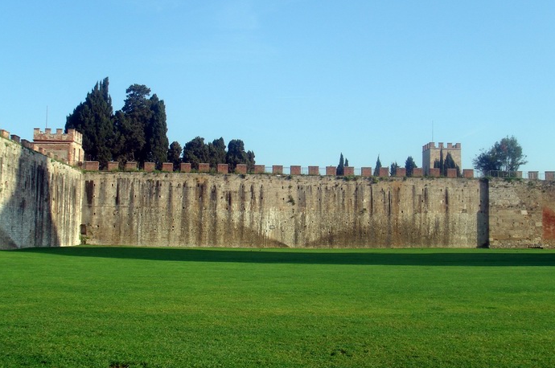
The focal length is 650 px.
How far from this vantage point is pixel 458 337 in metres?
7.20

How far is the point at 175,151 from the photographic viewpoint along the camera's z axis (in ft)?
182

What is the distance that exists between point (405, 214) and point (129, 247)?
1562 cm

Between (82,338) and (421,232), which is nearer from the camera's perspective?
(82,338)

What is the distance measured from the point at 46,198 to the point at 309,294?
22.8m

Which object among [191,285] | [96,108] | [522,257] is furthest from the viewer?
[96,108]

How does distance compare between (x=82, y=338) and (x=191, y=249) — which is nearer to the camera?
(x=82, y=338)

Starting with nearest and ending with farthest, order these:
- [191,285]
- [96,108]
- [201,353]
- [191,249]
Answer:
[201,353] → [191,285] → [191,249] → [96,108]

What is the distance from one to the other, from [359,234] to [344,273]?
2225 centimetres

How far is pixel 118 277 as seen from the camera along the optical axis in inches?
528

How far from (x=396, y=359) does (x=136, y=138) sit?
47.7 meters

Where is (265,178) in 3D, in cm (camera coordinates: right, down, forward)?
(-71, -30, 3740)

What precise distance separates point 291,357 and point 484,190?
3421 centimetres

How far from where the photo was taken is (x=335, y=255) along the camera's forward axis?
2560 centimetres

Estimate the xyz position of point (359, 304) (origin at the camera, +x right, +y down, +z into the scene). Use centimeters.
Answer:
(120, 175, 958)

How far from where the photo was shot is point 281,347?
21.7 ft

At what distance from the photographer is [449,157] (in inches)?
2557

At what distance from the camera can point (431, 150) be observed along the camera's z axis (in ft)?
250

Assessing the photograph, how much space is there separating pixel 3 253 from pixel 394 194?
22.6m

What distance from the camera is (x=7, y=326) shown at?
730 cm

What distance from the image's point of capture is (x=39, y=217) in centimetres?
2950

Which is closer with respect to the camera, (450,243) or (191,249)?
(191,249)

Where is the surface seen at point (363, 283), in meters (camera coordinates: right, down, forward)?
(1.66, 1.92, 12.71)
